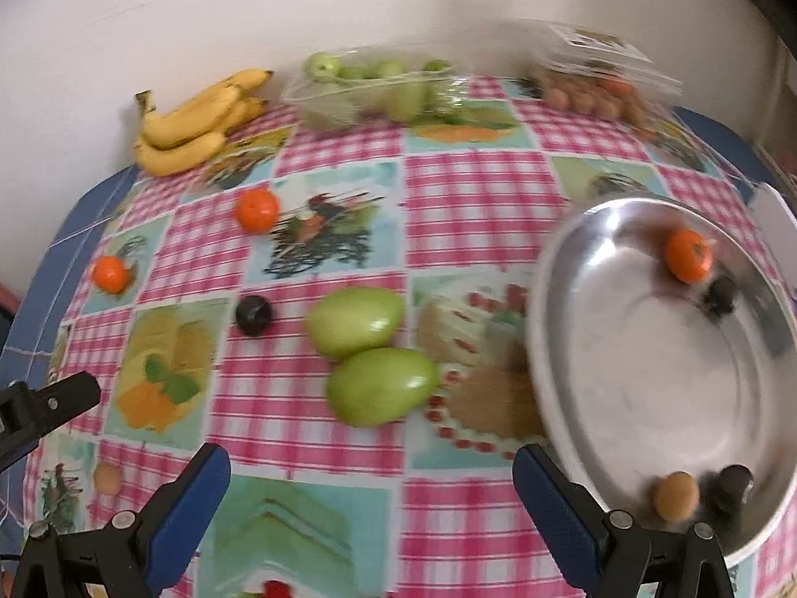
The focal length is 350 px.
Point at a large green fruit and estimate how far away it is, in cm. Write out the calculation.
Location: (372, 390)
Edges: (327, 399), (437, 371)
Apparent size = √((437 − 327)² + (399 − 371)²) = 114 px
True size ≈ 5.3 cm
Distance = focal length × true size ÷ apparent size = 350 × 5.3 ÷ 114 = 16.3 cm
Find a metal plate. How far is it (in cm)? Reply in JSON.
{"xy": [647, 387], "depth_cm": 14.9}
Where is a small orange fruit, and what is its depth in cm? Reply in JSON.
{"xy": [256, 207], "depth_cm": 23.9}
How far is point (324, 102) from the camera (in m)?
0.26
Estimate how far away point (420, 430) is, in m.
0.17
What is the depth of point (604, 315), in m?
0.17
